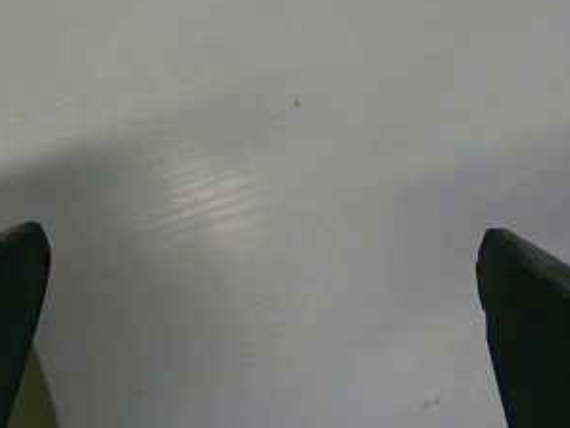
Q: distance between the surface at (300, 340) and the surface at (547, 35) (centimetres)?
18.5cm.
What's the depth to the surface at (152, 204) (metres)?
0.372m.
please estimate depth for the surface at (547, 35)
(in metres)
0.343m.
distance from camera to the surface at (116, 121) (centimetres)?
37.2cm.
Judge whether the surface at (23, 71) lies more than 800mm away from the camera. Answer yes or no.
No.
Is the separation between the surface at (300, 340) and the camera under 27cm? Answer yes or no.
No.
